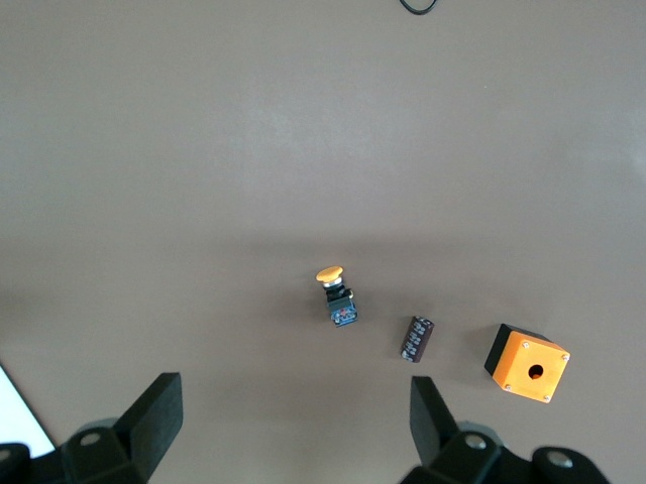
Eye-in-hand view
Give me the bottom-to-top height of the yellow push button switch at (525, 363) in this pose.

I'd say 6.2cm.

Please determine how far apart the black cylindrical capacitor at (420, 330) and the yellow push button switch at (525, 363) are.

Somewhere around 14.5cm.

